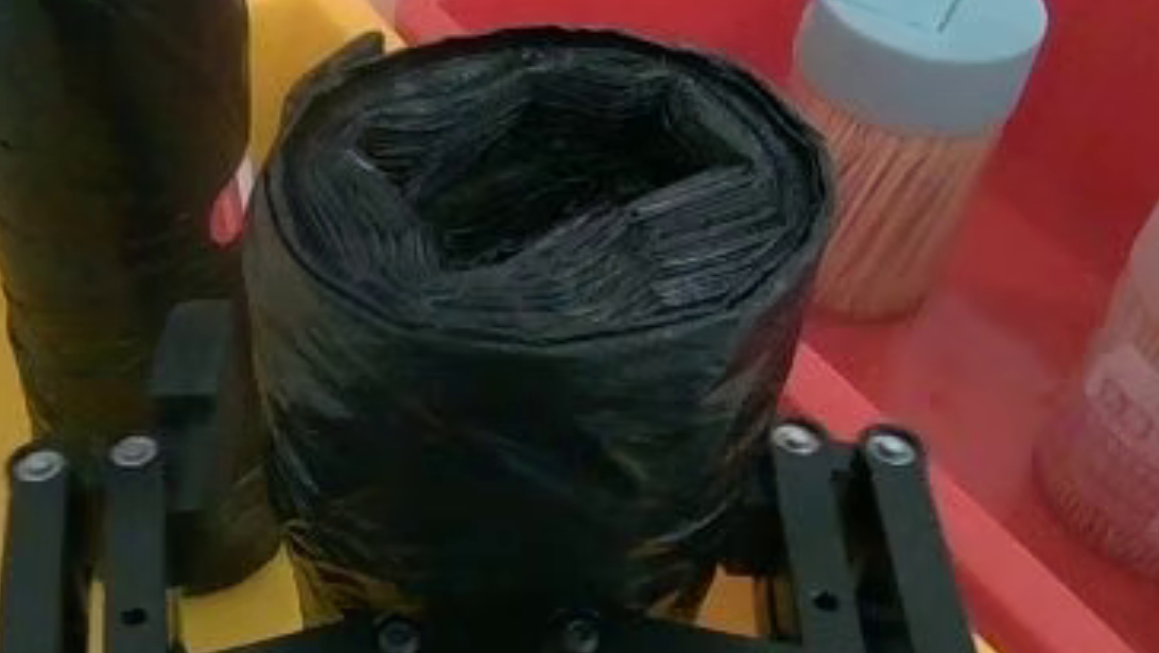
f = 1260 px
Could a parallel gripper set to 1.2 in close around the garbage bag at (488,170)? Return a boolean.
false
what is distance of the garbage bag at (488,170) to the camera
13.2 cm
